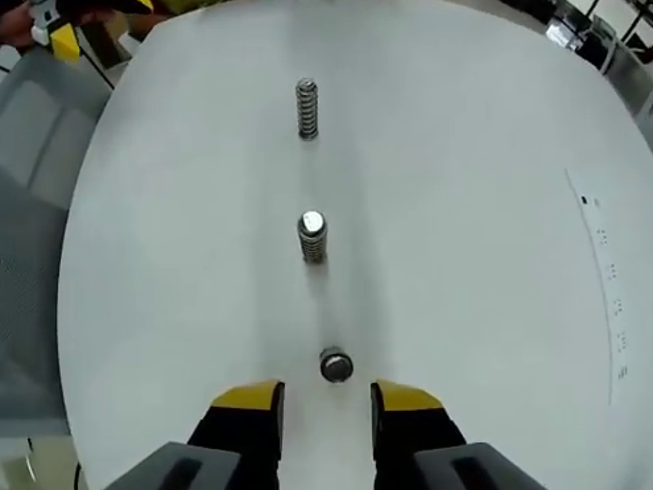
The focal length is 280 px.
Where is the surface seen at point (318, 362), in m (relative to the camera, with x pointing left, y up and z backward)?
(0.005, -0.076, -0.170)

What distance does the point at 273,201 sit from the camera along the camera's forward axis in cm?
20.6

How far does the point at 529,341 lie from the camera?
17.5 cm

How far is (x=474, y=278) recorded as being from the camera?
0.191 metres

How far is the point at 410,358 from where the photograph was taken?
17.2cm

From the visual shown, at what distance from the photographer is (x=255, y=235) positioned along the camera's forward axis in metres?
0.197

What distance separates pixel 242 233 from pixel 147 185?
0.363 feet

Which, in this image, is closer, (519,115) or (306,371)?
(306,371)

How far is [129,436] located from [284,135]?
286 millimetres

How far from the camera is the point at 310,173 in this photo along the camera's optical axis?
0.705ft

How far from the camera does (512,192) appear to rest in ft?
0.717

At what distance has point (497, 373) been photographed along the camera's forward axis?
0.168 metres

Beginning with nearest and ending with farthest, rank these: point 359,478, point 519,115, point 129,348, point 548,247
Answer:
point 359,478 → point 129,348 → point 548,247 → point 519,115

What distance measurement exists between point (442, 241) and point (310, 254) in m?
0.101

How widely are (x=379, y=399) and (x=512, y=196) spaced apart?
0.226m

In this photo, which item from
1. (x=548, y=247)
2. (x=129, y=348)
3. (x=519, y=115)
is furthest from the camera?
(x=519, y=115)

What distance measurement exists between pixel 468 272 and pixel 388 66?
239mm

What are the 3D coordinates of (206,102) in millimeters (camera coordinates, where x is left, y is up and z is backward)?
(122, 150, -244)

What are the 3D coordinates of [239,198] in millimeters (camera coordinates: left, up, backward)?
(67, 36, -207)

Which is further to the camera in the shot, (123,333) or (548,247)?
(548,247)

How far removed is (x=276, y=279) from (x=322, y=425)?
10.5 cm

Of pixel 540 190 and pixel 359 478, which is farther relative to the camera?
pixel 540 190

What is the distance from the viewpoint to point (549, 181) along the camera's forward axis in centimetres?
22.8
